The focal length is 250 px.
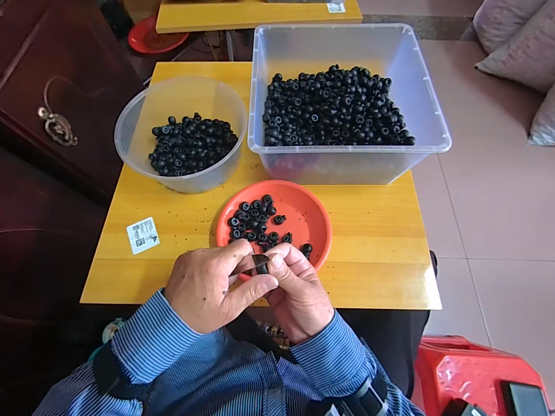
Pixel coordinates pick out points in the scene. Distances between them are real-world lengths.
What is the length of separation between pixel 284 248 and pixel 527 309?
49.28 inches

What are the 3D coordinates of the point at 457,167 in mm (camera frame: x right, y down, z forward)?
(963, -219, 1343)

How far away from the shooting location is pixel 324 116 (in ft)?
1.595

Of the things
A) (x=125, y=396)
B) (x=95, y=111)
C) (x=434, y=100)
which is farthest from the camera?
(x=95, y=111)

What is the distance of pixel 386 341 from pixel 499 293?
1059 millimetres

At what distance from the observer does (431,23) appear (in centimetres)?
139.9

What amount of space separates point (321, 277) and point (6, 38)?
625 millimetres

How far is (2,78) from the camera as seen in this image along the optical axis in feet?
1.262

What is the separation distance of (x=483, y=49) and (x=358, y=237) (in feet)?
4.833

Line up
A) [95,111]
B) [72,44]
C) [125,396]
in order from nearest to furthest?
[125,396]
[72,44]
[95,111]

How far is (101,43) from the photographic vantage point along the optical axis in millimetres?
566

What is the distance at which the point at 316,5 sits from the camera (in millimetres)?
726

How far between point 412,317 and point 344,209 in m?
0.214

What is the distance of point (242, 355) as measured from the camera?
0.418 meters

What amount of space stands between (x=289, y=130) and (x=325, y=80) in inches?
5.21

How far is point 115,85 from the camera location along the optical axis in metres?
0.611

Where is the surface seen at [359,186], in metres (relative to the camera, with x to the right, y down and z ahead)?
(0.164, -0.042, 0.498)

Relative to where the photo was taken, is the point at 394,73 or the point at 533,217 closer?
the point at 394,73

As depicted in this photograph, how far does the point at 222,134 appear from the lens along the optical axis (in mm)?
532

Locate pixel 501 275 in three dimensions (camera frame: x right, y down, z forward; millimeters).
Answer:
(990, 297, 1104)

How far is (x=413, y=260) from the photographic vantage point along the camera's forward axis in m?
0.439

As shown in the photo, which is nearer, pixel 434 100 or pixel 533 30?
pixel 434 100

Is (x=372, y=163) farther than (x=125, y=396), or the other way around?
(x=372, y=163)
